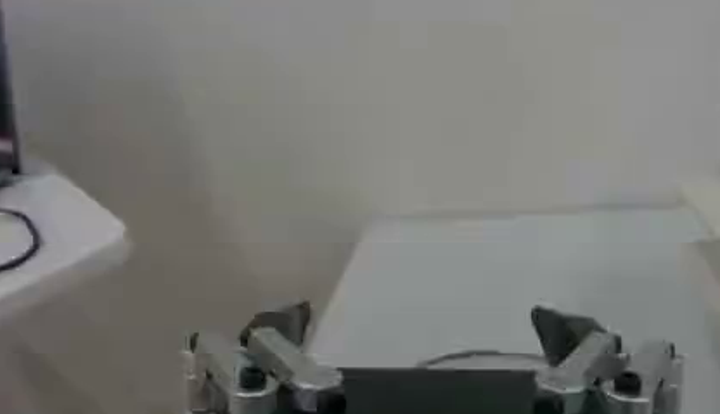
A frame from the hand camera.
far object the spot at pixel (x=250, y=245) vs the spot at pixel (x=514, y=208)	spot at pixel (x=250, y=245)
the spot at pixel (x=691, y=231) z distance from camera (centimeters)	64.9
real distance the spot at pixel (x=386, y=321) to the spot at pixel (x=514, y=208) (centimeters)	26.0
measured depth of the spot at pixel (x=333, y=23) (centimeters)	72.0
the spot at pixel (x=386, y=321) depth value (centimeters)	63.5
